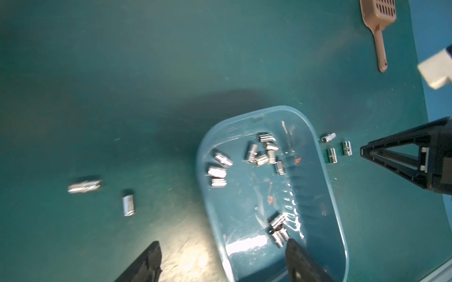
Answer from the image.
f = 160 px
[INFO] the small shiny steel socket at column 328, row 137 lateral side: Right
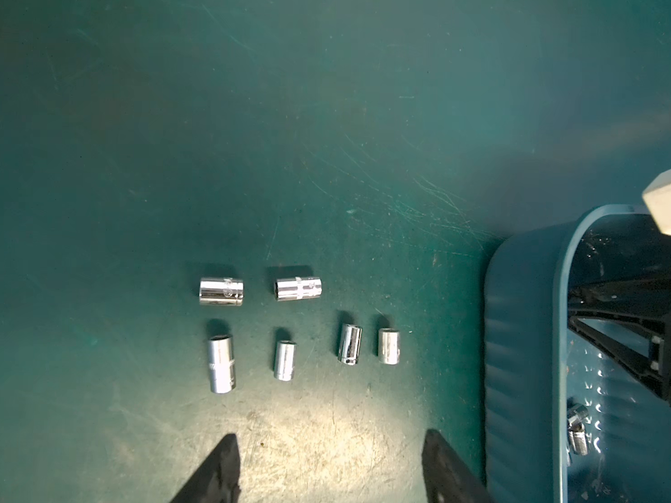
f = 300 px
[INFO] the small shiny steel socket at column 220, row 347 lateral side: Left
